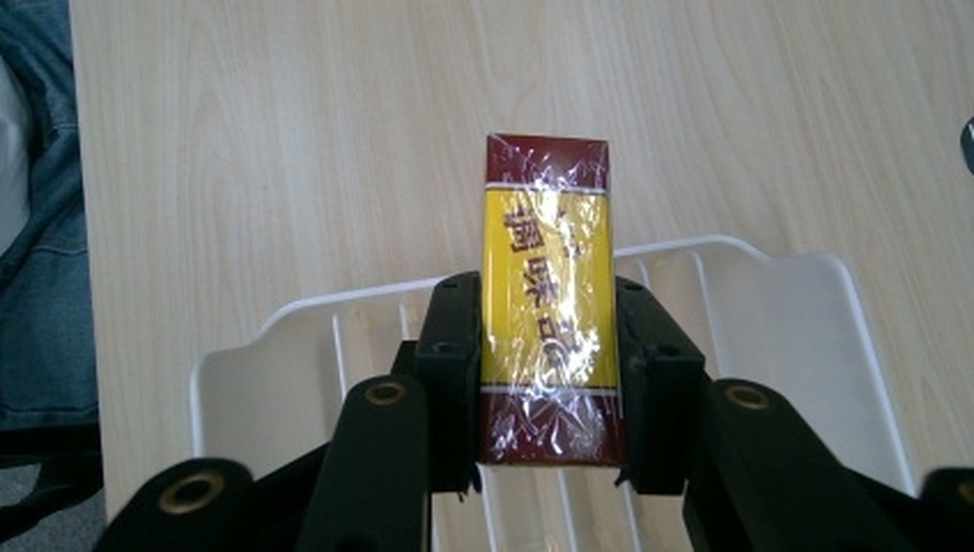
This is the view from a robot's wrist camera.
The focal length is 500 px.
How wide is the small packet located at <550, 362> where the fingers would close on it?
0.9 in or so.
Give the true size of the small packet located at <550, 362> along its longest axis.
around 2.3 in
